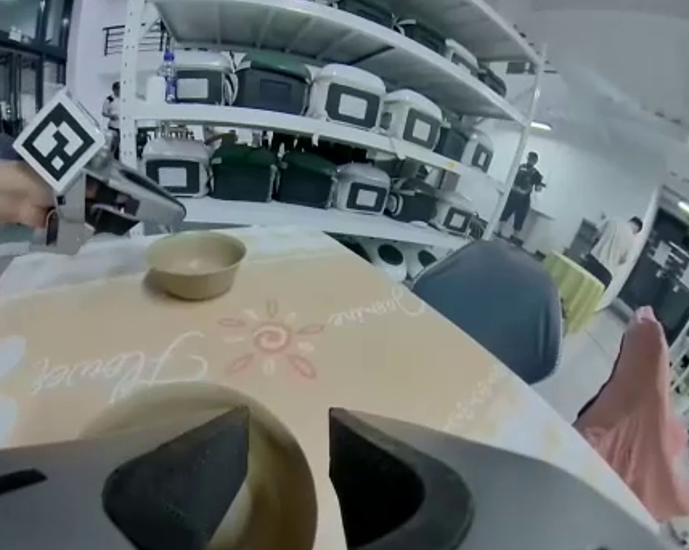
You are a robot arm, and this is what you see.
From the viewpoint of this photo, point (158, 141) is 0.747 m away.
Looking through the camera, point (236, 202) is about 0.993 m away.
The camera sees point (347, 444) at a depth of 0.084 m.
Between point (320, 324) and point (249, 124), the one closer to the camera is point (320, 324).
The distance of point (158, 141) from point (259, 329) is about 1.031 m.
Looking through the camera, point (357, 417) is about 0.092 m away.
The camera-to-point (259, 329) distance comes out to 0.234 m.
